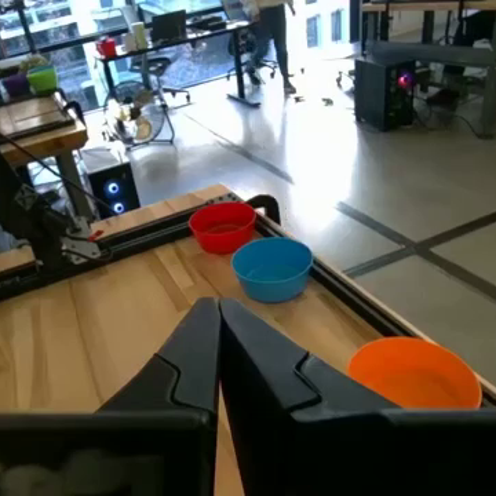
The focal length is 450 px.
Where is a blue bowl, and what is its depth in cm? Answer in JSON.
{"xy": [273, 261], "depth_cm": 70.3}
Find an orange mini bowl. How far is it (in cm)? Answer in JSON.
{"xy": [404, 367], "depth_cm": 48.8}
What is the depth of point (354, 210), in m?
2.556
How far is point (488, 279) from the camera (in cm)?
187.2
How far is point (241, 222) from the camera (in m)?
0.823
